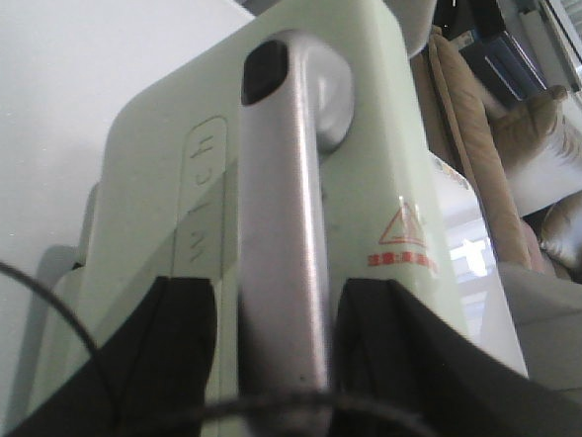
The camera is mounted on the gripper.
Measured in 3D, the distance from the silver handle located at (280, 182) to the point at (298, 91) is 23 mm.
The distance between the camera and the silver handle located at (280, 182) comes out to 106 mm.
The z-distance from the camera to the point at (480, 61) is 1841 mm.
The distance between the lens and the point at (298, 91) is 113 mm.
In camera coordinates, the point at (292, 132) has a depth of 109 mm.
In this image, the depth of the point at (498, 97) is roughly 1979 mm.
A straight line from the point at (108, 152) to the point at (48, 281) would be 130 mm long.
